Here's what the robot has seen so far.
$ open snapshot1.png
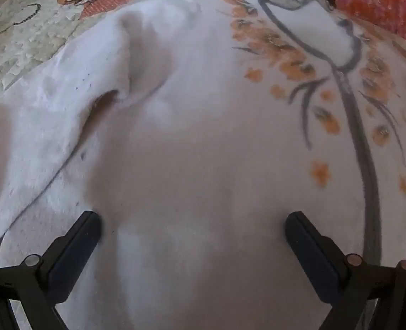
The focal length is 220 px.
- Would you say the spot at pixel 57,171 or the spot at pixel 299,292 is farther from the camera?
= spot at pixel 57,171
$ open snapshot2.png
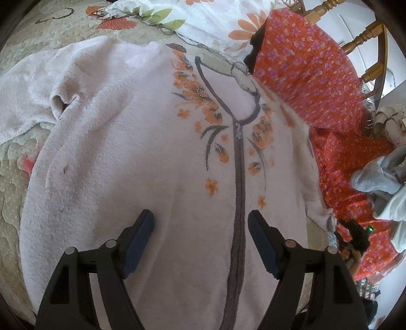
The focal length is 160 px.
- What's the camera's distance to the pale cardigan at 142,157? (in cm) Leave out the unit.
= 14.0
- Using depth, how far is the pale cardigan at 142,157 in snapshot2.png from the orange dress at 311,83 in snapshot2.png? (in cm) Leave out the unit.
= 64.5
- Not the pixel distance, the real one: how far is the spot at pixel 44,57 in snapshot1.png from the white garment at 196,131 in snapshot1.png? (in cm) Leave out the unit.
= 19.9
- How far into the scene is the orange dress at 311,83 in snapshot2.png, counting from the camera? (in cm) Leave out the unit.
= 42.0
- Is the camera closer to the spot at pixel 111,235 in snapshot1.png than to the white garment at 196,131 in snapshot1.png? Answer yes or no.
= Yes.
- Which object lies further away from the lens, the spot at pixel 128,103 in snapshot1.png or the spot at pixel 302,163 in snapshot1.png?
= spot at pixel 128,103 in snapshot1.png
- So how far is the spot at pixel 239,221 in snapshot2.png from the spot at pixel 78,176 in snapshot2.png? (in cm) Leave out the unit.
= 16.9
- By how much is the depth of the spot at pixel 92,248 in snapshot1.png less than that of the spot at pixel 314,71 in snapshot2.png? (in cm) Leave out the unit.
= 27.8
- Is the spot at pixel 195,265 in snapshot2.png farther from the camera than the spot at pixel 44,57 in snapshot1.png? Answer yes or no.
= No.
